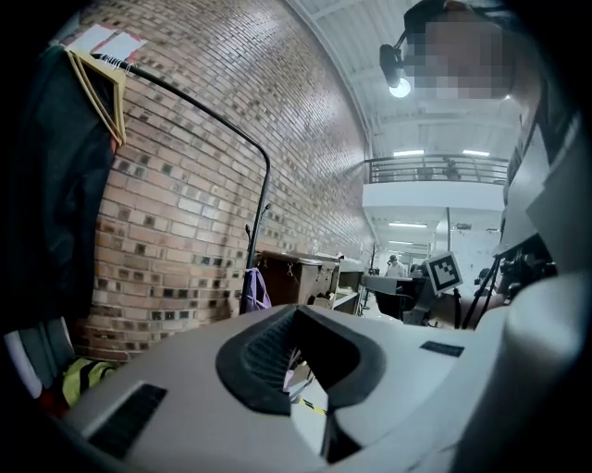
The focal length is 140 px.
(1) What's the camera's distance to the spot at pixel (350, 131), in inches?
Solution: Depth: 99.9 in.
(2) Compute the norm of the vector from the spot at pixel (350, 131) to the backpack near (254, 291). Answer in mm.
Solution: Looks like 3481 mm.
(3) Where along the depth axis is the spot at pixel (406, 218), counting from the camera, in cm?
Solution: 391.9 cm, roughly.
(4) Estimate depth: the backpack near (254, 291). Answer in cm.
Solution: The depth is 57.6 cm.
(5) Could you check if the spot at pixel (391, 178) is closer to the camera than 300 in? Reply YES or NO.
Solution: YES
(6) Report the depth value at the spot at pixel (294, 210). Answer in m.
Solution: The spot at pixel (294, 210) sits about 1.216 m away.
